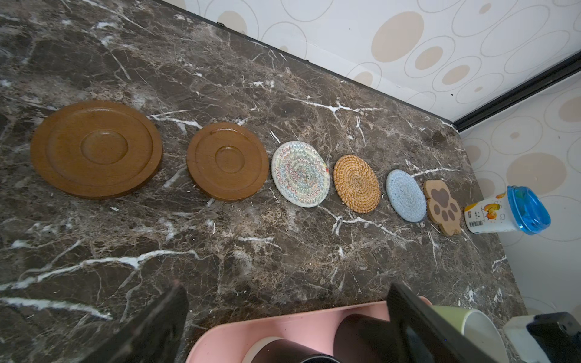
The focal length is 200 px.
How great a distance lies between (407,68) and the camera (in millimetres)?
515

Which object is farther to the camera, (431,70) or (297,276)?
(431,70)

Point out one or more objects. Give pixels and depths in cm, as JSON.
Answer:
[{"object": "nubbly grey-blue woven coaster", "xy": [406, 195], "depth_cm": 42.0}, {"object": "matt wooden paw-shaped coaster", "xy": [442, 206], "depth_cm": 46.0}]

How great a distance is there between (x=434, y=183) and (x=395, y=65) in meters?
0.29

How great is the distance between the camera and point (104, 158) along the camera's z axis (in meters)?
0.22

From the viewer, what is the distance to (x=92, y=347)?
17.8cm

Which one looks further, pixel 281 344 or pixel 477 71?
pixel 477 71

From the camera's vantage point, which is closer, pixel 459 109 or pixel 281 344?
pixel 281 344

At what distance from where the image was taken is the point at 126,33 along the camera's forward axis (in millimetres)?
289

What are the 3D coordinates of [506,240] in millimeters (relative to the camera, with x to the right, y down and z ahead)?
(597, 151, 556)

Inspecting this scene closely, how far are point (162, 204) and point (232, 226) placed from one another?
3.31 inches

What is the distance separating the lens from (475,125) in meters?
0.67

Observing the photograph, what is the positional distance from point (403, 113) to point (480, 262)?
371 millimetres

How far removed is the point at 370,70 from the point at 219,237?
51.4 cm

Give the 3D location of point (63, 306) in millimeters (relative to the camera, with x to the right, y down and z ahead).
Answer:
(-198, 103, 179)

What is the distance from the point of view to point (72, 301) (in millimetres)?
182

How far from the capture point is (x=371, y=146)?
43.6cm

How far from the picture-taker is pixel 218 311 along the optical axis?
225 millimetres
